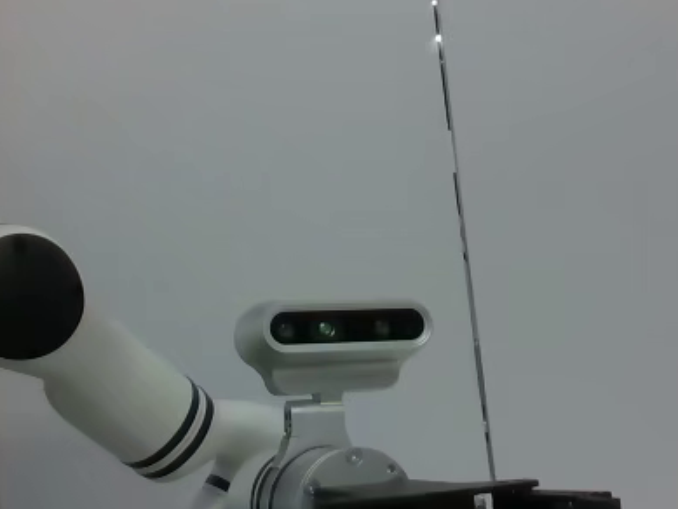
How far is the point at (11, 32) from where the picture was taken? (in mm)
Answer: The depth is 812 millimetres.
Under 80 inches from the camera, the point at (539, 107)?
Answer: Yes
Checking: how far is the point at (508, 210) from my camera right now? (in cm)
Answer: Its depth is about 82.5 centimetres.
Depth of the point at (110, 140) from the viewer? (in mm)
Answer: 817 millimetres, roughly.
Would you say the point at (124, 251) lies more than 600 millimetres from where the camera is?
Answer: Yes
